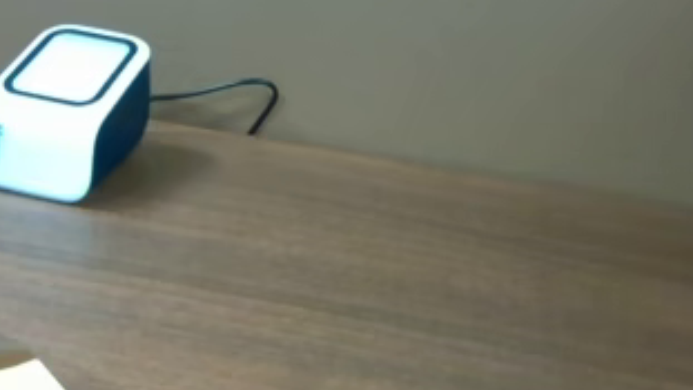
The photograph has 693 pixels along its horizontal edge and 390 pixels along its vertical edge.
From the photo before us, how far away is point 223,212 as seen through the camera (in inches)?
20.13

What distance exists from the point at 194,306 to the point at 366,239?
0.449 feet

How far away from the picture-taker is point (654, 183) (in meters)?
0.621

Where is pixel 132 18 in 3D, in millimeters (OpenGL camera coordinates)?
(-179, 148, -609)

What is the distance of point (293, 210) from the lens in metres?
0.528

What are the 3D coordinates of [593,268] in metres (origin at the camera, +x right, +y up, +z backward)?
(0.175, -0.052, -0.506)

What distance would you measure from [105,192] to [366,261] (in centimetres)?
19.1

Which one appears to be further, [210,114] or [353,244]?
[210,114]

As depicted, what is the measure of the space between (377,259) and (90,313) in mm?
183

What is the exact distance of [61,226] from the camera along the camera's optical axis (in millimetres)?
470

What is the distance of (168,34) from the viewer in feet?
2.006

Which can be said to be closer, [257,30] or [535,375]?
[535,375]

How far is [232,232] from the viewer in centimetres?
48.8

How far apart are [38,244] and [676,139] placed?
498 mm

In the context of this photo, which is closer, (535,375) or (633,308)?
(535,375)

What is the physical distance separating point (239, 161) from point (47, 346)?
0.825ft

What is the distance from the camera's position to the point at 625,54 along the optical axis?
0.574 metres

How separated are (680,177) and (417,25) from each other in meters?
0.263

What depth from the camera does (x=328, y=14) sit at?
23.17 inches

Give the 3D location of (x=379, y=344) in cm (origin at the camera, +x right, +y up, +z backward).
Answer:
(1.9, -8.3, -40.3)

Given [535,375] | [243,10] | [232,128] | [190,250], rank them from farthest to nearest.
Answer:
[232,128] > [243,10] > [190,250] > [535,375]

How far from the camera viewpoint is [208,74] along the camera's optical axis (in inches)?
24.55

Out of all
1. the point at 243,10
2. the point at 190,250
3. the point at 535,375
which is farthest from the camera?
the point at 243,10
